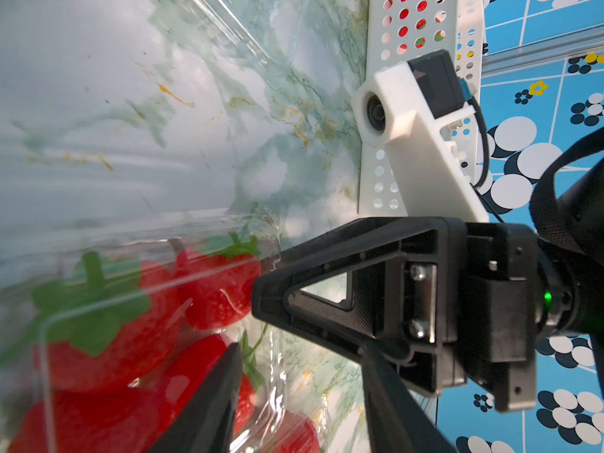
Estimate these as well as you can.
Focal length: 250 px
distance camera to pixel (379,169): 9.5 in
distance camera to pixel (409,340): 4.2 in
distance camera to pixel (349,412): 11.4 in
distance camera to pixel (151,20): 4.0 in
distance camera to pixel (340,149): 9.1 in
